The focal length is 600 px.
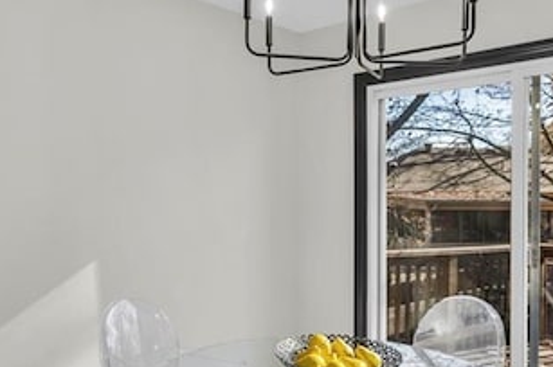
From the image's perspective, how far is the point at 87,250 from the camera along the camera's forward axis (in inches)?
113

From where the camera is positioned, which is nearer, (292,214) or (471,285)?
(471,285)

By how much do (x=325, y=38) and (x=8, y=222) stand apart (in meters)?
2.37

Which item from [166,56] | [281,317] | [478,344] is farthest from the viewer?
[281,317]

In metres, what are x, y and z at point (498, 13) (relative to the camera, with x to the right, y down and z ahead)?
(1.14, -0.88, 3.22)

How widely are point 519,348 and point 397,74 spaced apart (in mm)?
1669

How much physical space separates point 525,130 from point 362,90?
1.03 meters

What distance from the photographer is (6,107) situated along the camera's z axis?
8.47 ft

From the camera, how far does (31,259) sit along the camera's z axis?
2.66m

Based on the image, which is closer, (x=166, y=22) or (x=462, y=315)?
(x=462, y=315)

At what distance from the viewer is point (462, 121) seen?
3.52 meters

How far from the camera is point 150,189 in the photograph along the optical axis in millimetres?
3184

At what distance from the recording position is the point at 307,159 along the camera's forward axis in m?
4.11

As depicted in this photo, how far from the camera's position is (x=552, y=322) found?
123 inches

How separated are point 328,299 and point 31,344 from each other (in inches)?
77.2

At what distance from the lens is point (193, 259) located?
3.41 m

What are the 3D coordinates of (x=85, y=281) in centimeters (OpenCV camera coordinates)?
(-93, 48, 287)

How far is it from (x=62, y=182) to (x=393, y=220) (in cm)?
205

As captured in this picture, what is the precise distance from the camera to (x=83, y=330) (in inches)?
112

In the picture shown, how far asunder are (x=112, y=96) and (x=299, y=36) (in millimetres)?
1633

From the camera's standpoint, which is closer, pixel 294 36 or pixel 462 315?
pixel 462 315

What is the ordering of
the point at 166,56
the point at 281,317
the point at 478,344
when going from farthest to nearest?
the point at 281,317, the point at 166,56, the point at 478,344

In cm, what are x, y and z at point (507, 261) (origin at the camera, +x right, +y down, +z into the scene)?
(121, 42, 326)
